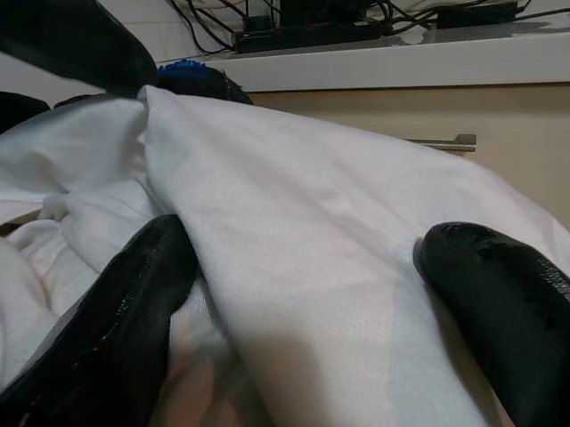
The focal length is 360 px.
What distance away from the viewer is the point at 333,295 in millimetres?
79

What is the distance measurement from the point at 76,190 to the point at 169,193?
0.068 m

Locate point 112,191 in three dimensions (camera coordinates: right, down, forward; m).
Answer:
(-0.061, -0.006, 0.129)

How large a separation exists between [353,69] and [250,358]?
0.334 m

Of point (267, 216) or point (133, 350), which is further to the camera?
point (267, 216)

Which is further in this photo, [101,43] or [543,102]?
[543,102]

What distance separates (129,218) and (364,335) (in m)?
0.082

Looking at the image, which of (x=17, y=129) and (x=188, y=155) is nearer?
(x=188, y=155)

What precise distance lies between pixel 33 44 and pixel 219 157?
3.24 inches

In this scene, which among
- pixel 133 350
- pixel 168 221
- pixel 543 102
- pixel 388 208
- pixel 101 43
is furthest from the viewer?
pixel 543 102

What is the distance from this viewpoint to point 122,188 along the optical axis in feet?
0.426

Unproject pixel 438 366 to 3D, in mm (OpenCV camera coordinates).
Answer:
(32, 33, 74)

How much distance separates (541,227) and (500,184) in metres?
0.021

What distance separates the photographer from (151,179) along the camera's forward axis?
0.102 m

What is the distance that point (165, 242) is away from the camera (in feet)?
0.256

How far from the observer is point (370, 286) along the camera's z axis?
84 mm

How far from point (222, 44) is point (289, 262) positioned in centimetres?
60.5

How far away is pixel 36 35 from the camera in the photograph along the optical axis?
12.2 centimetres

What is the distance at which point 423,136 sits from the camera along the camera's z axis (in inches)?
14.39

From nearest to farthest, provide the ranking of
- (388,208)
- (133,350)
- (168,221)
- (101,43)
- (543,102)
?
1. (133,350)
2. (168,221)
3. (388,208)
4. (101,43)
5. (543,102)

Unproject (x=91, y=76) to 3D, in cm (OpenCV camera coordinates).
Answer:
(-7.3, -5.1, 13.8)

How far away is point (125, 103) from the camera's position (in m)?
0.132

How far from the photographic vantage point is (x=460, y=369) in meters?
0.075
